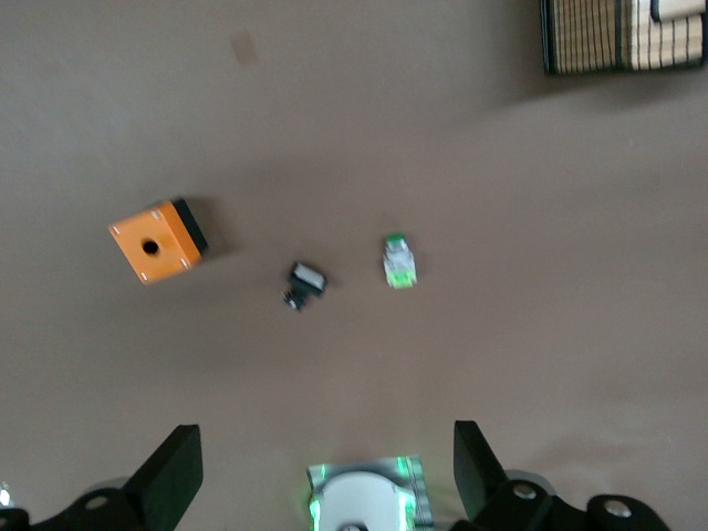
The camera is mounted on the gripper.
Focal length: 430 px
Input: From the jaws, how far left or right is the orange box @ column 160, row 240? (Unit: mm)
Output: To line the gripper up with the orange box @ column 160, row 240, it needs to move 223 mm to the left.
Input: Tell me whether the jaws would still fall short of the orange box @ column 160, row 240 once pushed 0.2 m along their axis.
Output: Yep.
